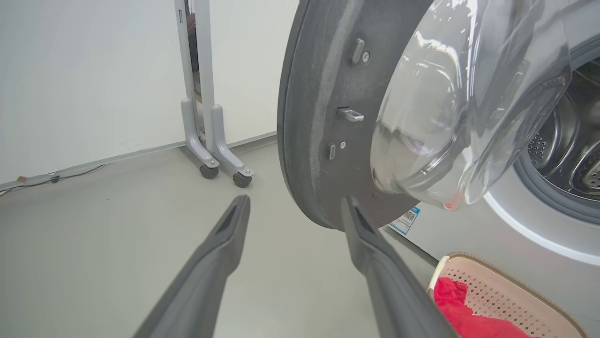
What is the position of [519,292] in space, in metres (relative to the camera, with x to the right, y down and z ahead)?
(0.449, 0.259, 0.446)

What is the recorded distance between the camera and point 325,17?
0.141m

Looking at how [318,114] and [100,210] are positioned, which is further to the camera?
[100,210]

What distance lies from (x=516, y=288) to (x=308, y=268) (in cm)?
43.5

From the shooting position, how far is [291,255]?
0.565 meters

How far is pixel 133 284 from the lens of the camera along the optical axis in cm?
44.3

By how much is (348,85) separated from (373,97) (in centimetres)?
3.3

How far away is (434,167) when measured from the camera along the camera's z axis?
0.232 meters

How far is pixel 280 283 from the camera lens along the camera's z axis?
504 mm

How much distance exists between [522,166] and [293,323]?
54.5cm

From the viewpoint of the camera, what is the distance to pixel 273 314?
44.9cm

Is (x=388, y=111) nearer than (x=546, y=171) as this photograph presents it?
Yes

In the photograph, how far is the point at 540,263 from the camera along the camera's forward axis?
0.441 meters

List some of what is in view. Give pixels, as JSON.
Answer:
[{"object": "thin cable", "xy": [56, 177]}]

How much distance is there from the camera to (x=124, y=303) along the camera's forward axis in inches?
16.30

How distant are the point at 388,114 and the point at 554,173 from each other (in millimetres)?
451

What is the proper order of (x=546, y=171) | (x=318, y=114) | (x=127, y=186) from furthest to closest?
(x=127, y=186) > (x=546, y=171) > (x=318, y=114)

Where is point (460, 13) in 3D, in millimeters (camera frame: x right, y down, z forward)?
(128, -121, 175)
